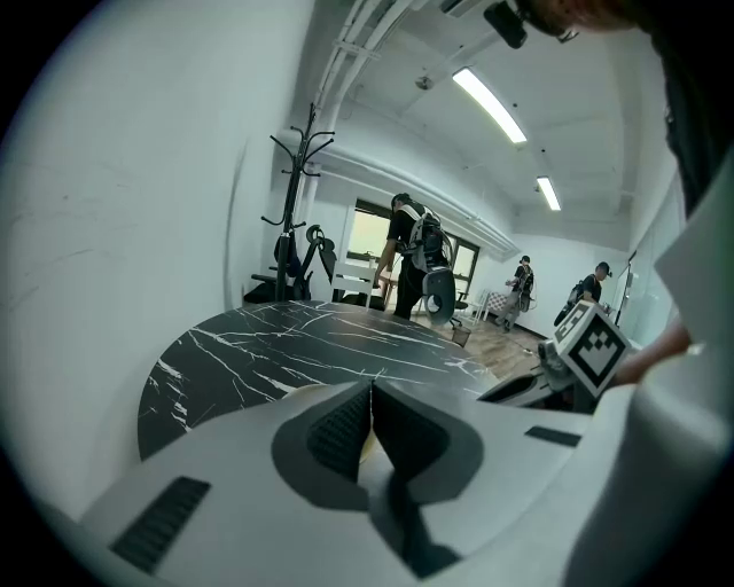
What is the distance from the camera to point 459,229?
3294mm

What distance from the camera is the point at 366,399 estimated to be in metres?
0.095

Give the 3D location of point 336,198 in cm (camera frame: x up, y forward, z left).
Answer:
(133.4, 224.3, 41.4)

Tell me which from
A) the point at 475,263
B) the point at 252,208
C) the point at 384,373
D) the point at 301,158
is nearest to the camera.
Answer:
the point at 384,373

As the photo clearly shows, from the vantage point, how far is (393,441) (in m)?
0.078

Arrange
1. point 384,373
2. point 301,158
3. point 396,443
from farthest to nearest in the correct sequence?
1. point 301,158
2. point 384,373
3. point 396,443

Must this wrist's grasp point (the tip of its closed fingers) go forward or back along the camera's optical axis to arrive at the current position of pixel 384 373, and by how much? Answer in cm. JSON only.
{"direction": "forward", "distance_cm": 23.7}

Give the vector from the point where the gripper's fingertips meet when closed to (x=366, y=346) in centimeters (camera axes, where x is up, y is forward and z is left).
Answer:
(-8.8, 33.6, 0.7)

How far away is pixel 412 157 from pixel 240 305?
3039mm

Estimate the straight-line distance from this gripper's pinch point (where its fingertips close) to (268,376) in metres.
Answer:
0.254

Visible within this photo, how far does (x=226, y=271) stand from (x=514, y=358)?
11.801ft

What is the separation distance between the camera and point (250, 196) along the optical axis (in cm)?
108.9

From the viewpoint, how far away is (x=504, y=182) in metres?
2.895

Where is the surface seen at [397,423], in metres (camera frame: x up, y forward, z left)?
(-0.068, 0.077, -0.016)

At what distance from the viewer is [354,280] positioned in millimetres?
1538

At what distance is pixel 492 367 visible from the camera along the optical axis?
1.835m

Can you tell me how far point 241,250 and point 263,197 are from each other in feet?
2.596

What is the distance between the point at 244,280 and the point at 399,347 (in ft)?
4.705

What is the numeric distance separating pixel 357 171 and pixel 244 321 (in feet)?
7.333

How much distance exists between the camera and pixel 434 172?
2.484 metres

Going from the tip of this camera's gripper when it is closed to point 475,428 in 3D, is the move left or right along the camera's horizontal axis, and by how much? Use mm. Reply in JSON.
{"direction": "right", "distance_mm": 33}

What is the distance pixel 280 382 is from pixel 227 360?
12.0 cm

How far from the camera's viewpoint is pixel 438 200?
229.2 centimetres

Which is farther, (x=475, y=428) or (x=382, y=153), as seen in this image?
(x=382, y=153)

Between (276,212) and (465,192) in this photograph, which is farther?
(465,192)

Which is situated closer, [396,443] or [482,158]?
[396,443]

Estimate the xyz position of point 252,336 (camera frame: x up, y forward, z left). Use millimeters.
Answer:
(-104, 367, 271)
